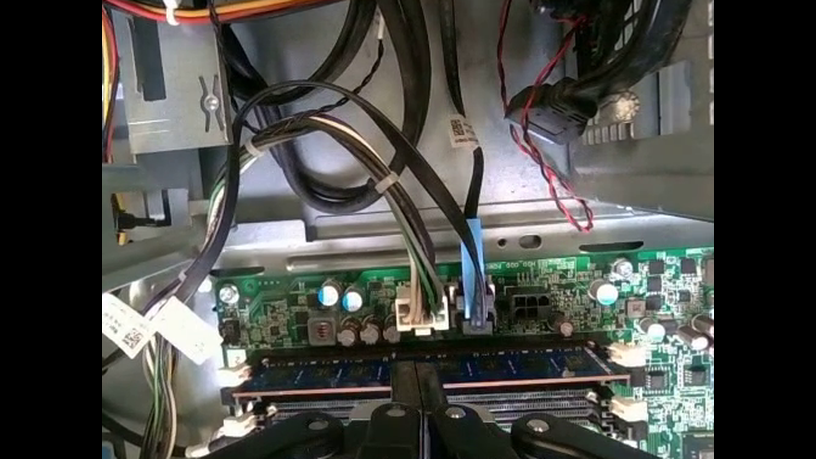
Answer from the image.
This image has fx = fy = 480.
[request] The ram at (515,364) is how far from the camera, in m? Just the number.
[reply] 0.180
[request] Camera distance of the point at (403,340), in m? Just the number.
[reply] 0.189
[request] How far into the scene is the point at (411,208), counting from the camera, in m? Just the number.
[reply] 0.137
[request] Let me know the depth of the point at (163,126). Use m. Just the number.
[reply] 0.145
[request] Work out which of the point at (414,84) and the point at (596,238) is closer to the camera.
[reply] point at (414,84)
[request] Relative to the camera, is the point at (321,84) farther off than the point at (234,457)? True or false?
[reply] true
